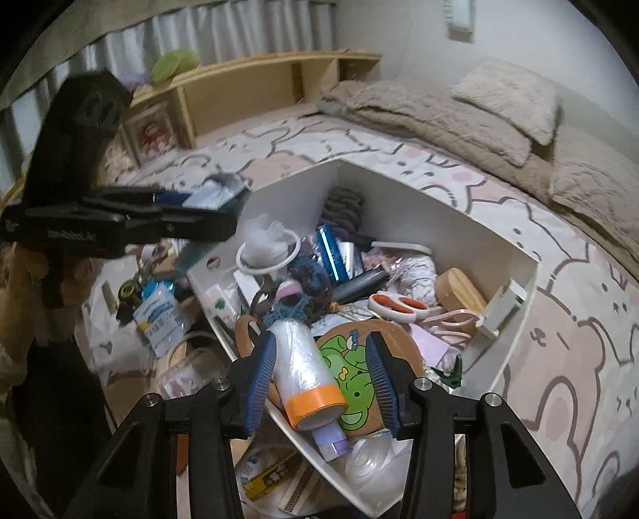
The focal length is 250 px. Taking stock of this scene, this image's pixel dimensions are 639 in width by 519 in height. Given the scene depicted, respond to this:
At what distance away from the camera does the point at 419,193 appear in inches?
10.38

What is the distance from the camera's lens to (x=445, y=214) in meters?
0.249

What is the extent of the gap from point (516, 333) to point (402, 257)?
0.584 ft

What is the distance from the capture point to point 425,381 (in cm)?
7.5

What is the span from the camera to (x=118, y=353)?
0.254 meters

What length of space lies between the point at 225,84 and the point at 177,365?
110.3 centimetres

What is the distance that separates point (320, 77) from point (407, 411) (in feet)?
4.170

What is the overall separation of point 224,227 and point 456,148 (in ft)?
2.446

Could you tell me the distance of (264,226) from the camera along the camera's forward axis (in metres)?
0.267

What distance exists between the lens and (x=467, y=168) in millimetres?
538

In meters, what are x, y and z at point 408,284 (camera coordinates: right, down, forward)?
(0.099, 0.011, 0.270)

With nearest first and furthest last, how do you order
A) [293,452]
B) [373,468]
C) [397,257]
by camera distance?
[373,468]
[293,452]
[397,257]

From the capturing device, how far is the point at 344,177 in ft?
1.130

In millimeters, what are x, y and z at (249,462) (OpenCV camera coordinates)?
(-68, 175, 175)

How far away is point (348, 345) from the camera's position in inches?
7.72

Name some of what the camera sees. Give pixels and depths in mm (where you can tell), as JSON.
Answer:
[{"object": "plastic film roll", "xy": [304, 375]}, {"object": "frog coaster", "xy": [356, 383], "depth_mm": 175}, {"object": "white box", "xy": [515, 256], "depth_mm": 196}, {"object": "white ring", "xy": [268, 256]}]

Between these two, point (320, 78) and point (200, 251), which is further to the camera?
point (320, 78)

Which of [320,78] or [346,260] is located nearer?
[346,260]
